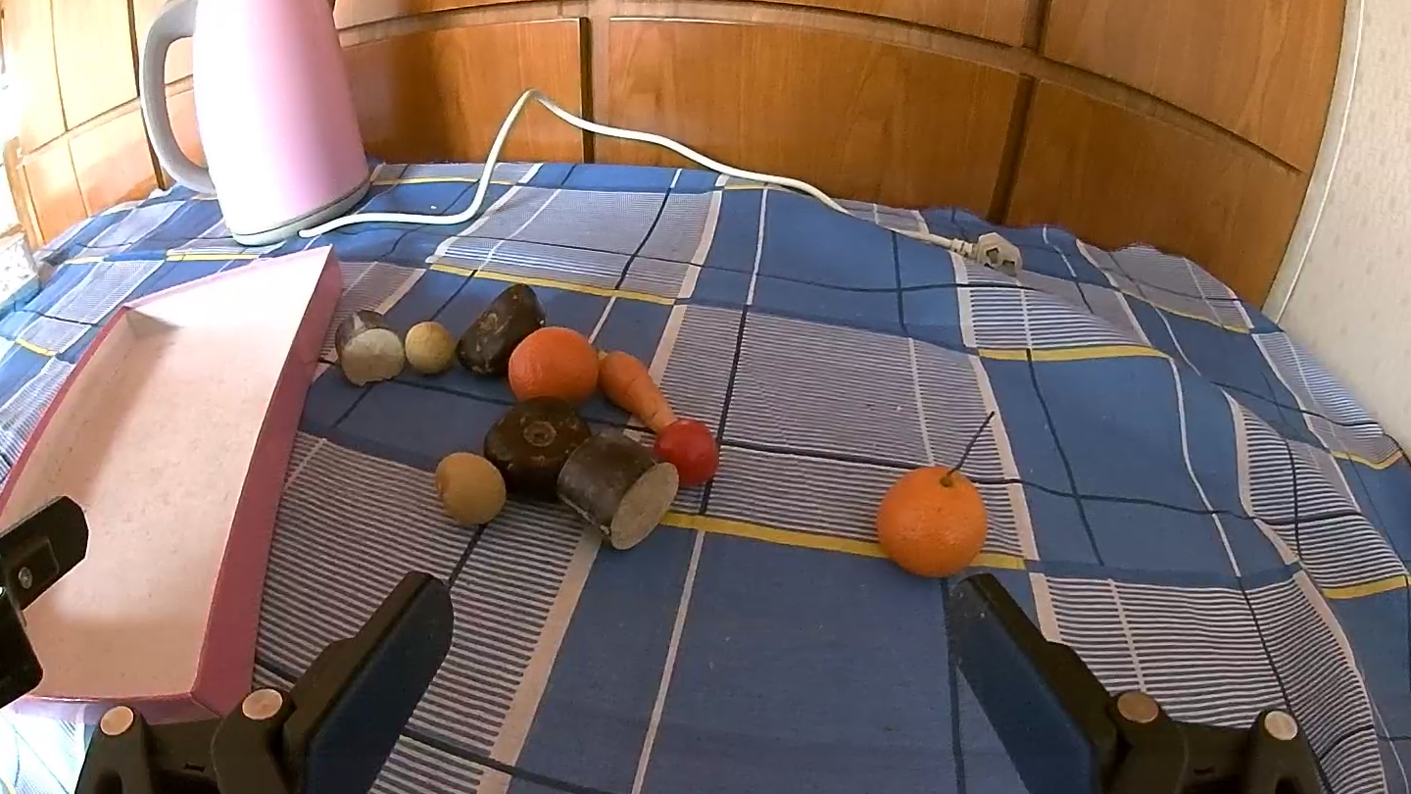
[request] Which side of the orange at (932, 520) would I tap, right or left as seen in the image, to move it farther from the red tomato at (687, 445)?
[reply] left
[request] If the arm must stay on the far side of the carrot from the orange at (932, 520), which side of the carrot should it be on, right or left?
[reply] left
